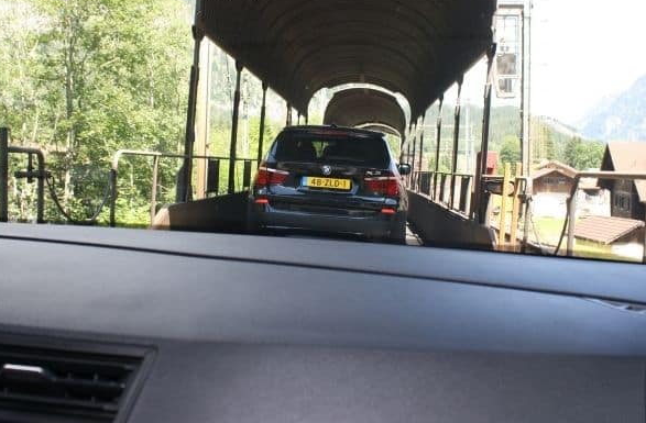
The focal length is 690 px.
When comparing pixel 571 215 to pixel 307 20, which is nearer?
pixel 571 215

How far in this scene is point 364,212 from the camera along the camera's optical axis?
7078 millimetres

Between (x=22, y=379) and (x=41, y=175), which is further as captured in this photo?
(x=41, y=175)

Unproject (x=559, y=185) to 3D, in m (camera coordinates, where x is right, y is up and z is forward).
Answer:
(1.90, 0.21, 5.56)

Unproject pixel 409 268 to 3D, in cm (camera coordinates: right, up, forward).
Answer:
(31, -20, 247)

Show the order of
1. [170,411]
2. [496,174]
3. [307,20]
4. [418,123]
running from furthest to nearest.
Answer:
[418,123] → [307,20] → [496,174] → [170,411]

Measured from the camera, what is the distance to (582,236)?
4026 millimetres

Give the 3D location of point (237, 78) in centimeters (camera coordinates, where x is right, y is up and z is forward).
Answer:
(-185, 288, 1473)

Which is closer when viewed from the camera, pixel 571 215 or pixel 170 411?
pixel 170 411

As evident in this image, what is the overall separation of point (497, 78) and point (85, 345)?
11.5 metres

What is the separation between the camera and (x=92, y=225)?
3603mm

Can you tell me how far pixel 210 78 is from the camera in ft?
39.4

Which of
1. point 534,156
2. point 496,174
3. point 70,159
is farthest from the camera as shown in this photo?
point 496,174

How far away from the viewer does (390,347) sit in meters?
1.53

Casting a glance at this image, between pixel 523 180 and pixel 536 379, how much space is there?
8882 mm

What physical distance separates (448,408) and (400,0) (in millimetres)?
11947

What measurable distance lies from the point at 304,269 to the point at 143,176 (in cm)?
785

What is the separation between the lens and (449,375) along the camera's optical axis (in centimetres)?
149

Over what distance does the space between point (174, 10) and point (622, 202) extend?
875 centimetres

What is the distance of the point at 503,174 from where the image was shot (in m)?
10.6

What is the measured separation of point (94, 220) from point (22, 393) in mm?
3892

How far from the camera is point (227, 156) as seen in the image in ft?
52.8

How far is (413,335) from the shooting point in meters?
1.62
